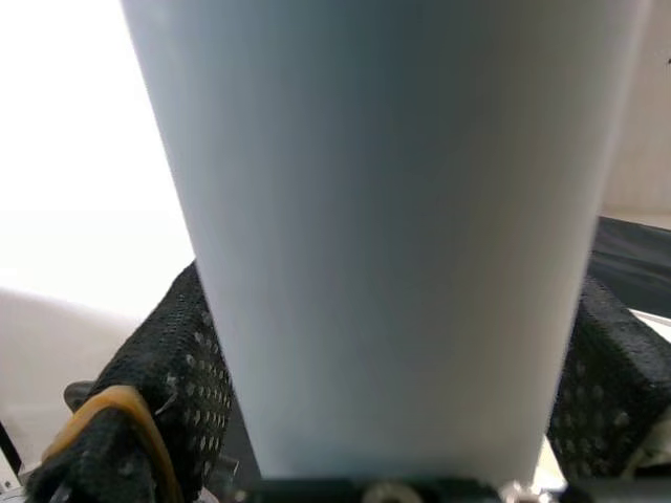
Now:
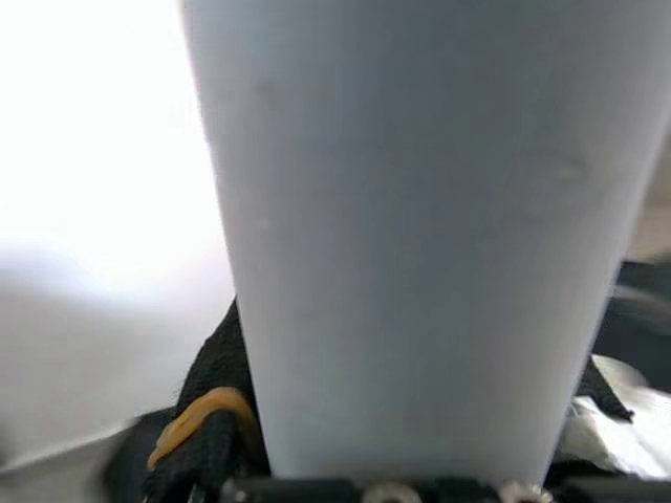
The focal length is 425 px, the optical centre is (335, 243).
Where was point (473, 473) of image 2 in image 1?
on the gripper
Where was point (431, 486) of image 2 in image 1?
on the gripper
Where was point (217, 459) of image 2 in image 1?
on the gripper
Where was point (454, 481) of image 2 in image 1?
on the gripper
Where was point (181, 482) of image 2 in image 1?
on the gripper
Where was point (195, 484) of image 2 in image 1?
on the gripper
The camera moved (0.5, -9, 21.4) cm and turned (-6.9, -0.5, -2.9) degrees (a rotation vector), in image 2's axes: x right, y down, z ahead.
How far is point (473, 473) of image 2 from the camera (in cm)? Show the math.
Same point in image 1: it moves with the camera, so can't triangulate
Depth ≈ 6.3 cm
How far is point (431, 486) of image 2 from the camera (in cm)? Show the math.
Same point in image 1: it moves with the camera, so can't triangulate
Depth ≈ 6.3 cm
